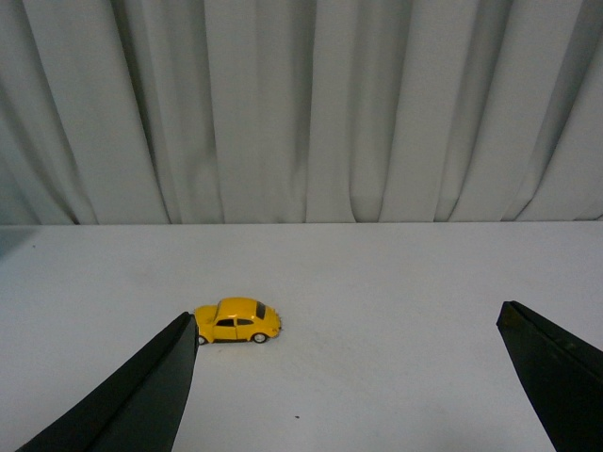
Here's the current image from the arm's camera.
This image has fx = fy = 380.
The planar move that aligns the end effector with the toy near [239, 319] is 7 cm to the left and 21 cm down.
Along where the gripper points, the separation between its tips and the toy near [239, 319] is 22 cm.
